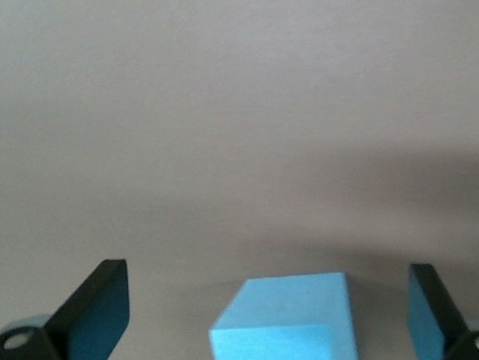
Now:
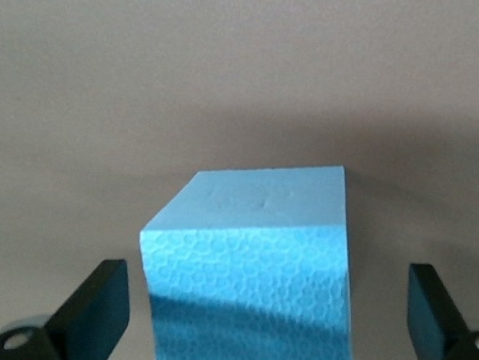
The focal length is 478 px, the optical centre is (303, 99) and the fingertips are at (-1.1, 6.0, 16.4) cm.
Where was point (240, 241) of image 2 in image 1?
[268, 337]
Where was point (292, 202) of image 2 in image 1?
[303, 305]
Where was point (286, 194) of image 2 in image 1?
[300, 298]
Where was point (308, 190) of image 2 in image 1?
[315, 294]
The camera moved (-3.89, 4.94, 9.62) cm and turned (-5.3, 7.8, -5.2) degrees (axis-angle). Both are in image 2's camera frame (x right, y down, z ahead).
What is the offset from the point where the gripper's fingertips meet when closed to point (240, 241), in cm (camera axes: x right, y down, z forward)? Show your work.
Match in image 1: (268, 337)
Lens distortion: small
Without the rotation = (268, 337) rotated by (5.3, -7.8, 5.2) degrees = (185, 282)
Shift in x = 185 - 240 = -55 px
Pixels from centre = 185 - 303 = -118 px
Depth = (focal length * move right - pixels from centre * move ahead) / shift = (478 * (-3.89) - (-118) * 9.62) / (-55) = (-1859.42 - (-1135.16)) / (-55) = -724.26 / (-55) = 13.2 cm
Right of the camera = (x - centre x) * depth / focal length = (240 - 303) * 13.2 / 478 = -1.7 cm
Down from the camera = (y - centre y) * depth / focal length = (241 - 99) * 13.2 / 478 = 3.9 cm
Offset = (right, down, depth) - fingertips = (-1.7, 3.9, 13.2) - (-1.1, 6.0, 16.4) = (-0.6, -2.1, -3.2) cm
Is that point where the fingertips would close? no
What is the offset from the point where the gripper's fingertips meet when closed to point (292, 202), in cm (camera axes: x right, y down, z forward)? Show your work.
Match in image 1: (303, 305)
Lens distortion: small
Without the rotation = (303, 305) rotated by (5.3, -7.8, 5.2) degrees = (222, 253)
Shift in x = 222 - 292 = -70 px
Pixels from centre = 222 - 303 = -81 px
Depth = (focal length * move right - pixels from centre * move ahead) / shift = (478 * (-3.89) - (-81) * 9.62) / (-70) = (-1859.42 - (-779.22)) / (-70) = -1080.2 / (-70) = 15.4 cm
Right of the camera = (x - centre x) * depth / focal length = (292 - 303) * 15.4 / 478 = -0.4 cm
Down from the camera = (y - centre y) * depth / focal length = (202 - 99) * 15.4 / 478 = 3.3 cm
Offset = (right, down, depth) - fingertips = (-0.4, 3.3, 15.4) - (-1.1, 6.0, 16.4) = (0.7, -2.7, -1.0) cm
Is that point where the fingertips would close? no
